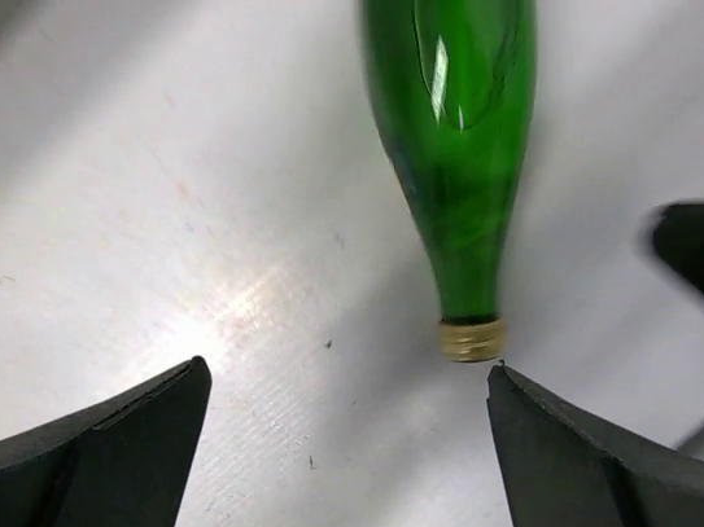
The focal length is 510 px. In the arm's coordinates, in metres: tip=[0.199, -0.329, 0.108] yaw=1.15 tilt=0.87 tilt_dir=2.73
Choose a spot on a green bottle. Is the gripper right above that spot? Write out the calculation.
Green bottle: at (450, 64)
Going straight down, the gripper lands at: (357, 349)
Offset right in the picture ≈ 0.033 m
Offset up in the picture ≈ 0.102 m
Picture right, in the arm's axes = (cos(yaw), sin(yaw)) = (cos(1.15), sin(1.15)) = (0.408, 0.913)
Picture up, in the arm's axes = (-sin(yaw), cos(yaw)) = (-0.913, 0.408)
Move = offset right * picture right + offset up * picture up = 0.033 * (0.408, 0.913) + 0.102 * (-0.913, 0.408) = (-0.080, 0.072) m
New position = tip + move = (0.199, -0.329) + (-0.080, 0.072) = (0.119, -0.257) m
Length of the move = sqrt((-0.080)^2 + 0.072^2) = 0.108 m
Lined up (within 0.02 m)? 0.108 >= 0.02, so no
